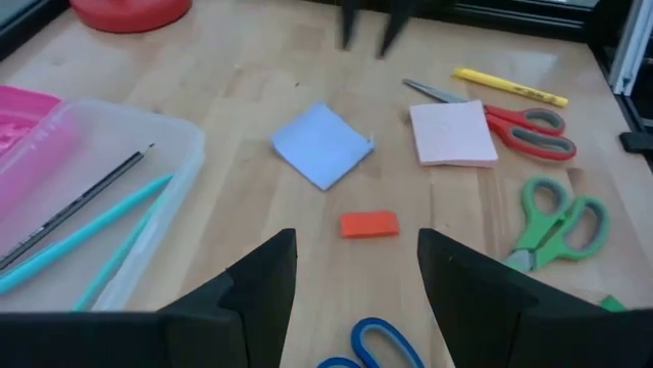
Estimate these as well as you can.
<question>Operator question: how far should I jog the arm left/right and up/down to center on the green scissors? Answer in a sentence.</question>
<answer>Move the gripper 169 mm right and 85 mm down.</answer>
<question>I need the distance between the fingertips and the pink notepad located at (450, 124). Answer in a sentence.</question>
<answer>It's 272 mm.</answer>
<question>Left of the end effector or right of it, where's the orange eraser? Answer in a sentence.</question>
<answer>That's right.</answer>
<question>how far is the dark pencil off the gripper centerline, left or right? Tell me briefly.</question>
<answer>From here, 218 mm left.</answer>
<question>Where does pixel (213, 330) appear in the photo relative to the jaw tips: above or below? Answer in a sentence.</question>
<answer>In the photo, pixel (213, 330) is below the jaw tips.</answer>
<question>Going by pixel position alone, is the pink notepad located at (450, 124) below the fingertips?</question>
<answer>No.</answer>
